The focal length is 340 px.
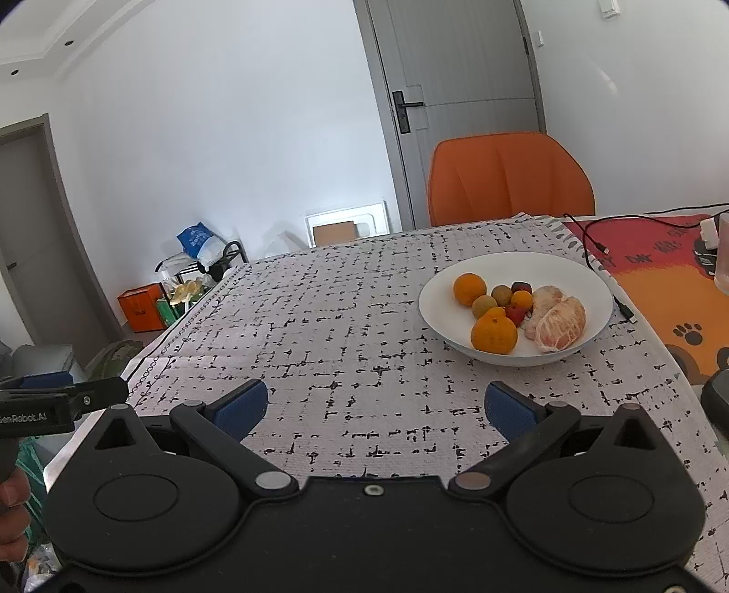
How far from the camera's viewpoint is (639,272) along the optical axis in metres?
0.374

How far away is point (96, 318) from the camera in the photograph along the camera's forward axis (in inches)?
82.75

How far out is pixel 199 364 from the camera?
15.53 inches

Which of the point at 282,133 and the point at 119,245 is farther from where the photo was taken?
the point at 119,245

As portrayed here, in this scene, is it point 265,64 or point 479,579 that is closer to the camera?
point 479,579

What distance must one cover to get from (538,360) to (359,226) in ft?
5.614

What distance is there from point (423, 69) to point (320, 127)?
2.076 ft

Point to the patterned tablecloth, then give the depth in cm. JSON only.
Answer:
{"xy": [346, 338], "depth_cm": 38.4}

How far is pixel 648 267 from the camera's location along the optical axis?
1.249 feet

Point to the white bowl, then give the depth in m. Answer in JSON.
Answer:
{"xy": [592, 288], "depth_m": 0.309}

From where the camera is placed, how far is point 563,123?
127.5cm

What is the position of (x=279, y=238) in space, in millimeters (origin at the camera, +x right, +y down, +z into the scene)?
(-530, -354, 1836)

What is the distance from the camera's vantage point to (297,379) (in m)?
0.339

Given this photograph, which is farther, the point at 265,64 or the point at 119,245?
the point at 119,245

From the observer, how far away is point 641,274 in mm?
370

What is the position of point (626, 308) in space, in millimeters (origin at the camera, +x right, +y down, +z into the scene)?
(276, 7, 298)

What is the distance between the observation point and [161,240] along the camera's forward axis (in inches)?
80.89

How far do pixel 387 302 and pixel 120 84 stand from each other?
2544 mm

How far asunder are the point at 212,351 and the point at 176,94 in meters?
2.038
